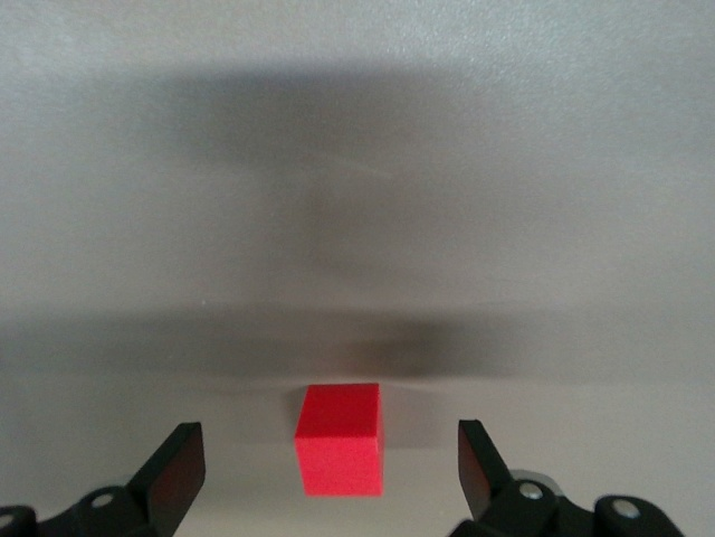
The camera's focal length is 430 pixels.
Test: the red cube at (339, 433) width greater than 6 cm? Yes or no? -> No
